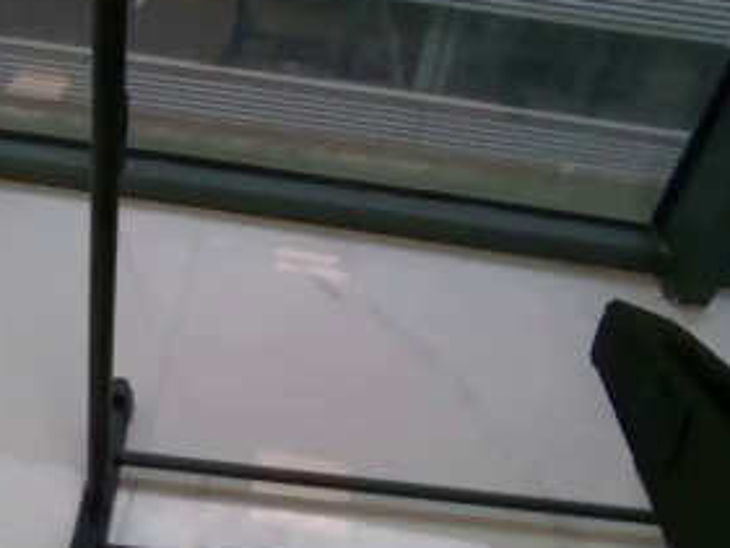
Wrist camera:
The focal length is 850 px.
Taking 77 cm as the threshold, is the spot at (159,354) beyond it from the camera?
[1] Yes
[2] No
[1] Yes

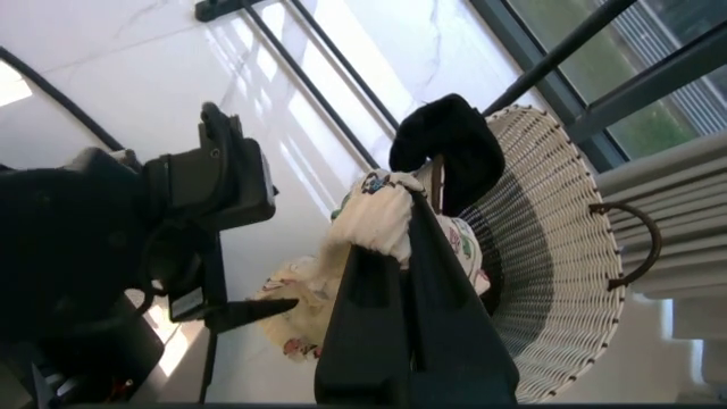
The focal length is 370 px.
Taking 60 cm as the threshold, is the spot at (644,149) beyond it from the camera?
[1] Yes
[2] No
[1] Yes

